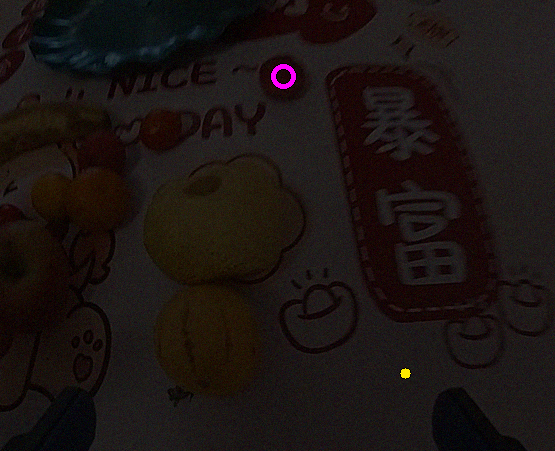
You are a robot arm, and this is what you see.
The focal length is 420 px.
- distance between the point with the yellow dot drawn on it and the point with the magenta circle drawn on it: 209 mm
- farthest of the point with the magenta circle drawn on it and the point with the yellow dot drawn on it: The point with the magenta circle drawn on it
